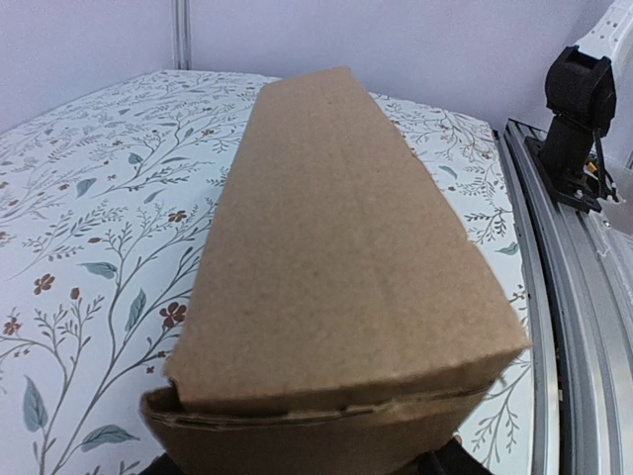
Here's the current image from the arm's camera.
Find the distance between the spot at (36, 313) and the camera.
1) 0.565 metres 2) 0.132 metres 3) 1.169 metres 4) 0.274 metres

2) 0.132 metres

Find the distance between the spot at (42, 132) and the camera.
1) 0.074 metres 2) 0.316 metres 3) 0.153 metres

2) 0.316 metres

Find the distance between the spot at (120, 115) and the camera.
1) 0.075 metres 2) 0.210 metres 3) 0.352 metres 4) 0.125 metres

3) 0.352 metres

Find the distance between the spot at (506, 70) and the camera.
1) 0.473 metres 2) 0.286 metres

1) 0.473 metres

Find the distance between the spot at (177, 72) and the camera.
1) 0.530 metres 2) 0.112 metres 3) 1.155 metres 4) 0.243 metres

1) 0.530 metres

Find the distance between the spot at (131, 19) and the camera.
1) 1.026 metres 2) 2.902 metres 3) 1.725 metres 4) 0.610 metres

4) 0.610 metres

